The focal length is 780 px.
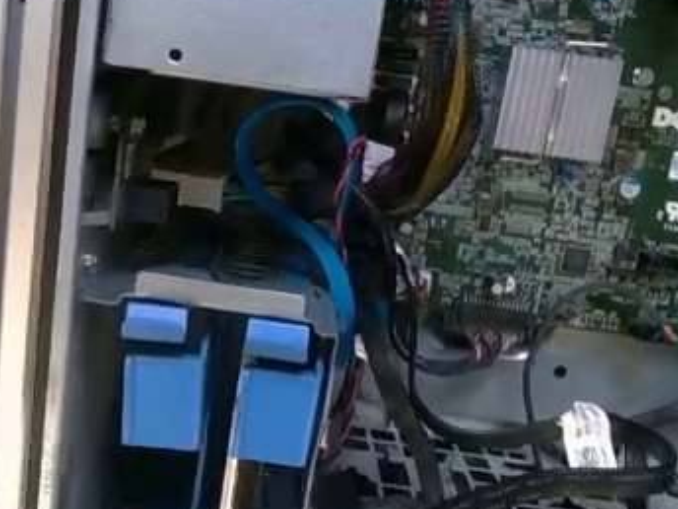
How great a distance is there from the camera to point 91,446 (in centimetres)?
24.5

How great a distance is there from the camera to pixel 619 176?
0.335m

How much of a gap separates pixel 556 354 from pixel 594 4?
0.491 ft

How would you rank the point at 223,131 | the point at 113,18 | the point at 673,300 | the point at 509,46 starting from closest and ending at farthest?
the point at 113,18
the point at 223,131
the point at 509,46
the point at 673,300

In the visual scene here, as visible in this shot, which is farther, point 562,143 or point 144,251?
point 562,143

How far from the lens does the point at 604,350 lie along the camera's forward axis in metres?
0.364

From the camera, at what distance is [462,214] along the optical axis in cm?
33.5

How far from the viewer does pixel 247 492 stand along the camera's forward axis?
0.215 metres

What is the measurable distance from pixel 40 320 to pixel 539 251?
220 millimetres

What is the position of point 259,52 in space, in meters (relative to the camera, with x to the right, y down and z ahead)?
(-0.018, -0.046, 0.178)

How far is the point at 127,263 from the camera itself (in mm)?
209

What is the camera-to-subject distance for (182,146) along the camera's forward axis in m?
0.254

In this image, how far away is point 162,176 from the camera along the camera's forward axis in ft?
0.789

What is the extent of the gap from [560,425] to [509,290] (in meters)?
0.103

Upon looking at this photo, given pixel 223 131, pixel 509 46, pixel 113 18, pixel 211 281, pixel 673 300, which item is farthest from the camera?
pixel 673 300

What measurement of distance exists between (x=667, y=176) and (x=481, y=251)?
3.14 inches

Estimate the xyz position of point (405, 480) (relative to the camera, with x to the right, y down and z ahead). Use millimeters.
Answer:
(26, 90, 315)

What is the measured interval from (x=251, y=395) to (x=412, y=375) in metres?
0.147

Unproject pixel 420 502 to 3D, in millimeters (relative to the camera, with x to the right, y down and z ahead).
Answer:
(28, 87, 279)

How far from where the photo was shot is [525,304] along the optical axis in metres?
0.344

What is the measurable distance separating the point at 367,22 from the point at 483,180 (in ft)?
0.540

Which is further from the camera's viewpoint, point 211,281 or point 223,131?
point 223,131

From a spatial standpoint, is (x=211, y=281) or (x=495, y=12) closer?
(x=211, y=281)
